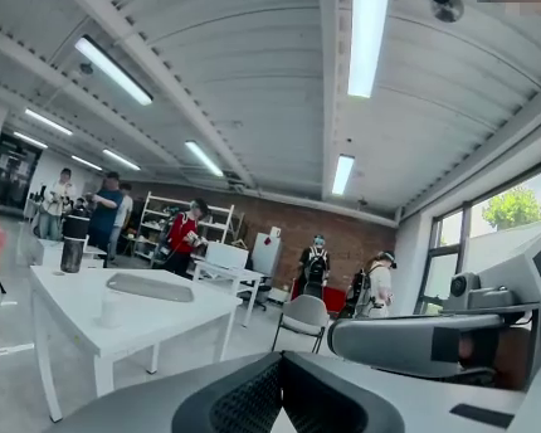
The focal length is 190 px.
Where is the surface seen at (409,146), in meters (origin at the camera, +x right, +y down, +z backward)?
(1.801, -1.007, -2.177)

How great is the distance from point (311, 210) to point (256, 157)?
1789mm

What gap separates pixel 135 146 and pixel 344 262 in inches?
236.51

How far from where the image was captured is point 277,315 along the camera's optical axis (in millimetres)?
3278

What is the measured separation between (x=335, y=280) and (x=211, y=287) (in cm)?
305.6

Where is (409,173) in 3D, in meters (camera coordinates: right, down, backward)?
(2.192, -0.786, -2.661)

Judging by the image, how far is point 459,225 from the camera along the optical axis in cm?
223.2

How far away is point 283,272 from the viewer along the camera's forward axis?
434.6cm

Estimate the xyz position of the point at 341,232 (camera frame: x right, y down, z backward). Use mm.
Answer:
(1665, 335, -4286)

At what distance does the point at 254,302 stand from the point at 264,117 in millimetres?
3329

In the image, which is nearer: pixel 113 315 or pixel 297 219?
pixel 113 315

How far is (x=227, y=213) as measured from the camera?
4756 millimetres

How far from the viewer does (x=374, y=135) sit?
2287 mm

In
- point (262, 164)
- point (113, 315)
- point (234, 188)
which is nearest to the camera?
point (113, 315)

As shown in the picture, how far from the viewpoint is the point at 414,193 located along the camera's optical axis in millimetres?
3094

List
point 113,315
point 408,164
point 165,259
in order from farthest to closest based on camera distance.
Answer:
point 408,164, point 165,259, point 113,315

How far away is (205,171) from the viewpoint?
491.0cm

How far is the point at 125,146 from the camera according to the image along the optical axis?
457.3 cm

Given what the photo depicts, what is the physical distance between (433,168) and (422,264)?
170.9 cm

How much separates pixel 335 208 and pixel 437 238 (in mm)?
2164

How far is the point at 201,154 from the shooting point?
135.66 inches

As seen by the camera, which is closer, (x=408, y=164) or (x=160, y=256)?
(x=160, y=256)
